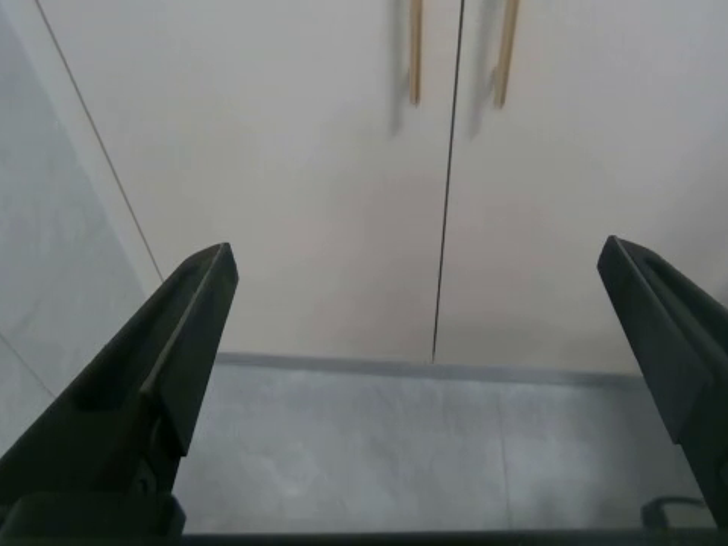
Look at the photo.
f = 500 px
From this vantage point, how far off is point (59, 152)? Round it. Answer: 54 cm
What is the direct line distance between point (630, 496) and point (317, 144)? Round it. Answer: 68 cm
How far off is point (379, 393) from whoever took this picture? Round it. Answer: 85 cm
